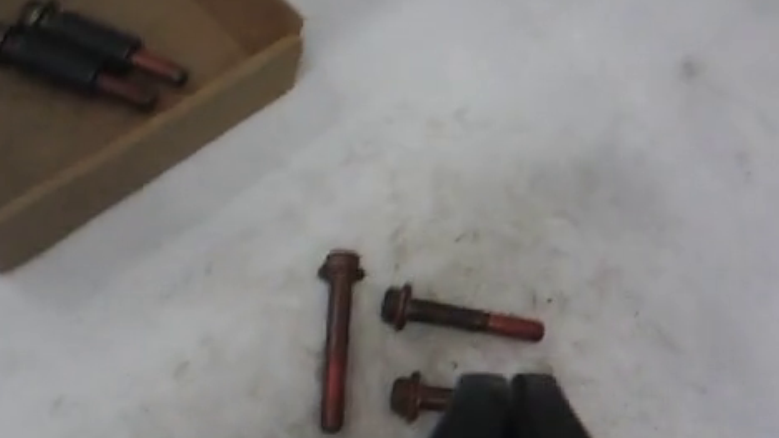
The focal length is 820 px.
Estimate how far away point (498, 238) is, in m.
0.392
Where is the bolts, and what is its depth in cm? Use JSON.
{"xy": [340, 338], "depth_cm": 33.9}
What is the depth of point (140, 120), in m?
0.373
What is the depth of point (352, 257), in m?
0.353
